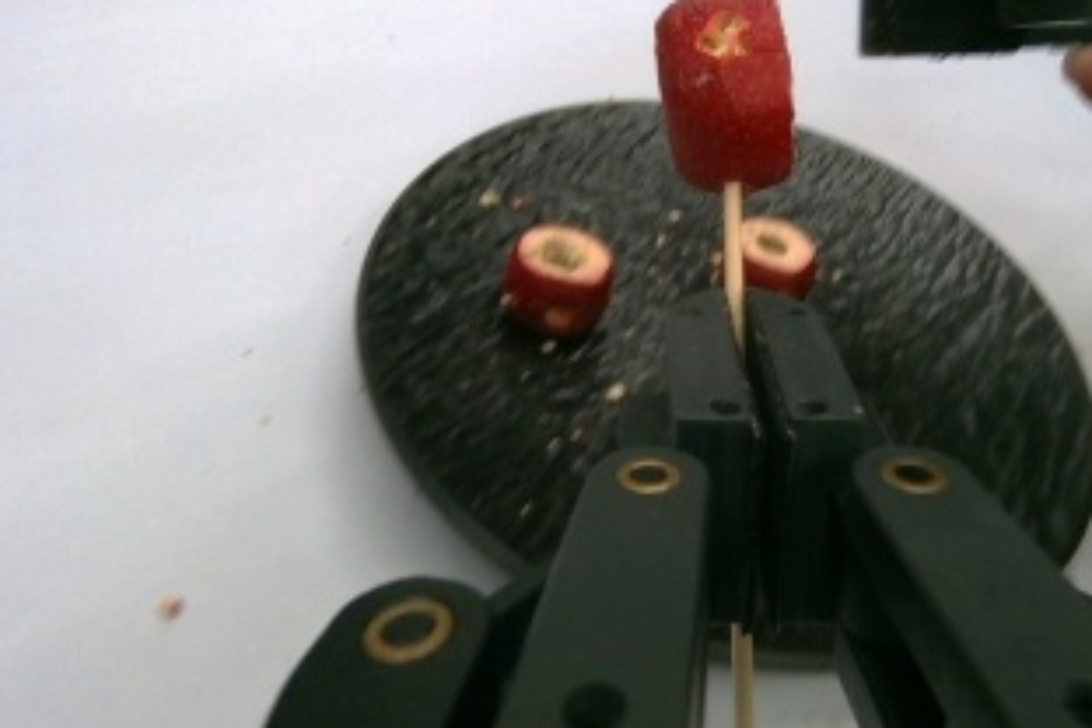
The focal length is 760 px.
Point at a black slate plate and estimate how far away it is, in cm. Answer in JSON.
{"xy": [495, 397], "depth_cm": 18.8}
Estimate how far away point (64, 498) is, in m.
0.164
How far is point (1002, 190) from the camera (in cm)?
33.7
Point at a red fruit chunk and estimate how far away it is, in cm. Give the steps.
Pixel: (722, 40)
Endpoints: (664, 94), (789, 83)
Size in the image = √((789 - 664)² + (94 - 83)²) = 125 px
True size ≈ 1.5 cm
Depth = focal length × true size / size in the image = 760 × 1.5 / 125 = 9.1 cm
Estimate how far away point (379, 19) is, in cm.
33.8
